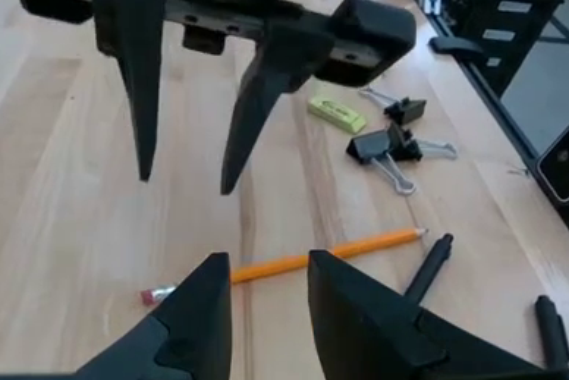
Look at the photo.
the orange pencil @ [264, 269] offset from gripper (L/R) ... Right by 0.6in.
the black pen @ [440, 251] lateral offset from jaws ... Right by 4.9in.
the orange pencil @ [264, 269] axial distance ahead of gripper ... 5.8in.
